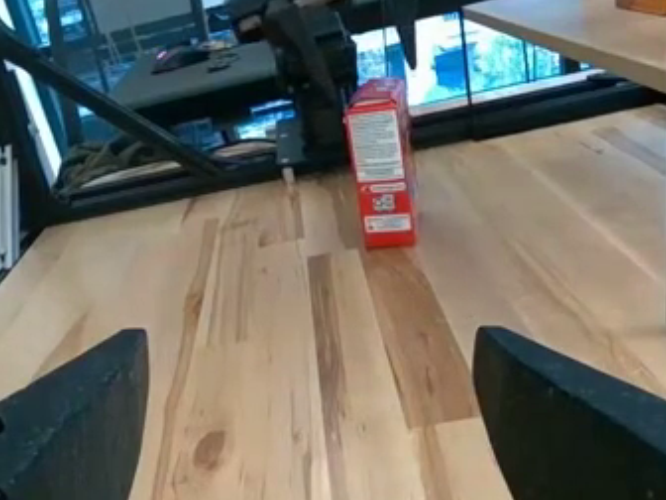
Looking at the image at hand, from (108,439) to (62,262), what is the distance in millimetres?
621

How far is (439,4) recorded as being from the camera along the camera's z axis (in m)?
1.089

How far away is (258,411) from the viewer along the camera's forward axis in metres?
0.384

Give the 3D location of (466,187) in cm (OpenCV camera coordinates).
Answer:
(12.7, -6.0, 63.8)

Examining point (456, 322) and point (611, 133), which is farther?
point (611, 133)

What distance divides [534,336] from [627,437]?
0.348 metres

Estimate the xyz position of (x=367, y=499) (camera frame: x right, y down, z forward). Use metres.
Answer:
(0.016, 0.119, 0.312)

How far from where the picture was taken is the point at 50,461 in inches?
2.58

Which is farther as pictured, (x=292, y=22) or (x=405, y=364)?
(x=292, y=22)

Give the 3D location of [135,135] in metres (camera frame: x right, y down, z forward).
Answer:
(-0.229, -0.132, 0.724)

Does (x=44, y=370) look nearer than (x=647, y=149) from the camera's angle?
Yes

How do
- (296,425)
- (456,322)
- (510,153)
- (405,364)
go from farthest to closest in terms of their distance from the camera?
(510,153) > (456,322) > (405,364) > (296,425)

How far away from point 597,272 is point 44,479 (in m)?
0.447

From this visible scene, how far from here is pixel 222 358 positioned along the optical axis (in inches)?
17.33

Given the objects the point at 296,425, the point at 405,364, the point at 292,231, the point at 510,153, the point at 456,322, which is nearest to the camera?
the point at 296,425

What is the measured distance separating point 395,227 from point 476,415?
213 mm

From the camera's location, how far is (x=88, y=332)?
0.503m

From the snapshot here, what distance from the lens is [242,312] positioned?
0.492 m

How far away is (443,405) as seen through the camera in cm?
36.4

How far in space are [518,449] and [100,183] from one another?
798 millimetres

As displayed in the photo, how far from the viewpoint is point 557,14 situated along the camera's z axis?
531 mm

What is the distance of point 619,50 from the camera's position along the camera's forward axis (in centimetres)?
39.5

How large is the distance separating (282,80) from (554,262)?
38.1cm
